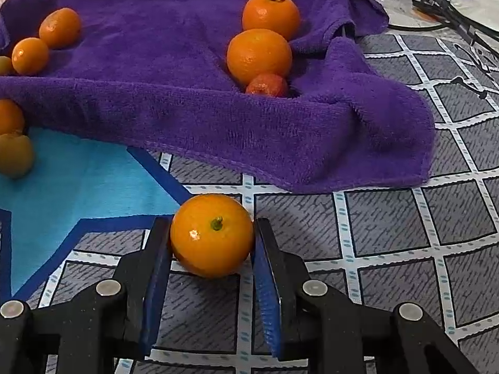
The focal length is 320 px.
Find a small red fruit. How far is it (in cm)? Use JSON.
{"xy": [267, 83], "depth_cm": 16.3}
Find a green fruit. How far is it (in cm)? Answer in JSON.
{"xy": [12, 151], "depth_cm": 15.8}
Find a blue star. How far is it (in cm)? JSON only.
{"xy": [81, 187], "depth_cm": 16.0}
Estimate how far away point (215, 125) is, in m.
0.147
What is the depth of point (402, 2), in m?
0.279
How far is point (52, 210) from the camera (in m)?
0.151
